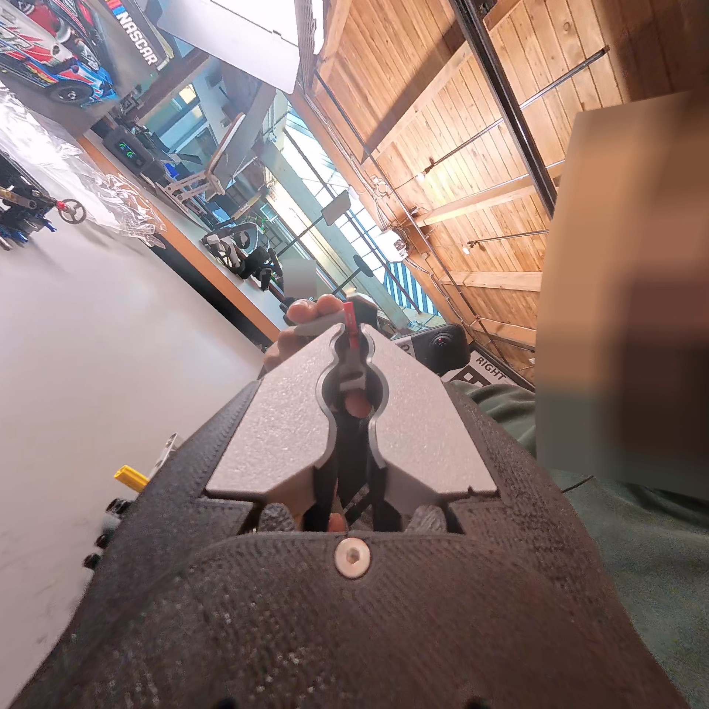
### Depth of the surface at 49,175 from the viewer? Round it.
35 centimetres

### I need to know which of the surface at 396,129 and the surface at 468,480 is farther from the camera.
the surface at 396,129

### Relative to the camera, is the surface at 235,171 farther off than the surface at 688,658? True or false?
true

### depth of the surface at 61,435
Round it.
16 centimetres

### How far away does the surface at 531,223 sit from the point where this was shot? Round it.
350 centimetres

### distance from the surface at 396,129 to the surface at 688,658? Round it.
468 centimetres

